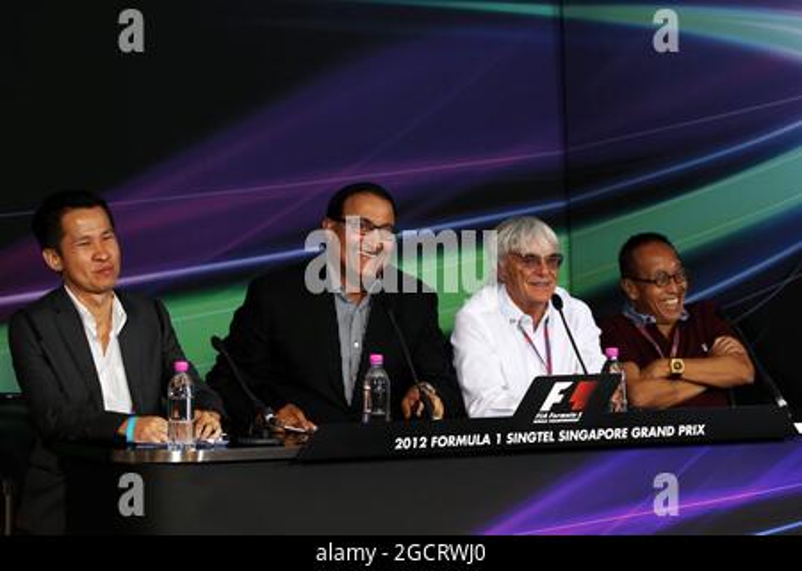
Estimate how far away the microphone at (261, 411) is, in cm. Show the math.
Opposite edges: (220, 337), (247, 445)
Physical size across the view ≈ 30.7 cm
Apparent size = √((247 - 220)² + (445 - 337)²) = 111 px
Focal length ≈ 2790 px
Distance from the camera = focal length · physical size / apparent size = 2790 · 30.7 / 111 = 771.6 cm
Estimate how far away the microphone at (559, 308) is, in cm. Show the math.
Opposite edges: (554, 293), (584, 375)
Physical size across the view ≈ 27.7 cm
Apparent size = √((584 - 554)² + (375 - 293)²) = 87 px
Distance from the camera = focal length · physical size / apparent size = 2790 · 27.7 / 87 = 888.3 cm
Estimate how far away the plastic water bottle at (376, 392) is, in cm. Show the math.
Opposite edges: (377, 353), (377, 422)
Physical size across the view ≈ 21.7 cm
Apparent size = 422 - 353 = 69 px
Distance from the camera = focal length · physical size / apparent size = 2790 · 21.7 / 69 = 877.4 cm
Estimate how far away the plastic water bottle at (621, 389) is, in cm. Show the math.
Opposite edges: (609, 347), (621, 412)
Physical size across the view ≈ 20.4 cm
Apparent size = √((621 - 609)² + (412 - 347)²) = 66 px
Distance from the camera = focal length · physical size / apparent size = 2790 · 20.4 / 66 = 862.4 cm
